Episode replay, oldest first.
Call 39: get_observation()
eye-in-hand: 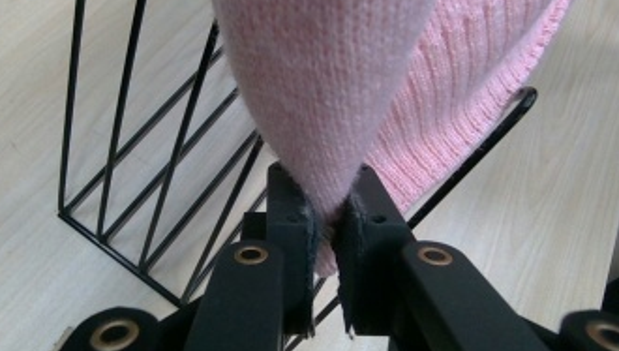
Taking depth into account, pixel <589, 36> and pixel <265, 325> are 0.470 m apart.
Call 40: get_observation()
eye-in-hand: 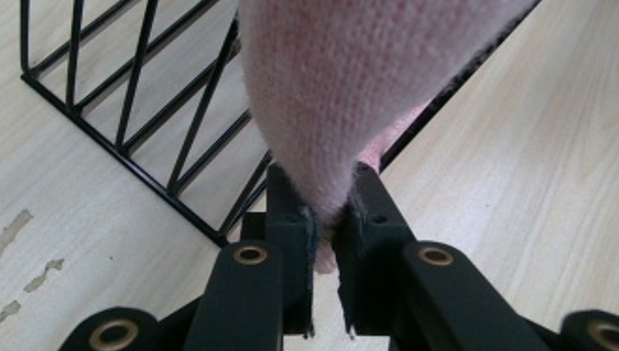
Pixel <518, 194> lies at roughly 0.235 m from the camera.
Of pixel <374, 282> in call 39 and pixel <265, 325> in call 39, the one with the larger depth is pixel <374, 282> in call 39.
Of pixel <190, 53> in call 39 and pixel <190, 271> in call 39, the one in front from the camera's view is pixel <190, 271> in call 39.
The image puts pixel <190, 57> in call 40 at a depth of 0.219 m.
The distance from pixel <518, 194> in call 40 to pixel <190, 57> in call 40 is 0.198 m.
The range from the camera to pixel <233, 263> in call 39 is 0.069 m.
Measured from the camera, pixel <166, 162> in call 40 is 0.198 m away.
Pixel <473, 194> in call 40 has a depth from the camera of 0.229 m.
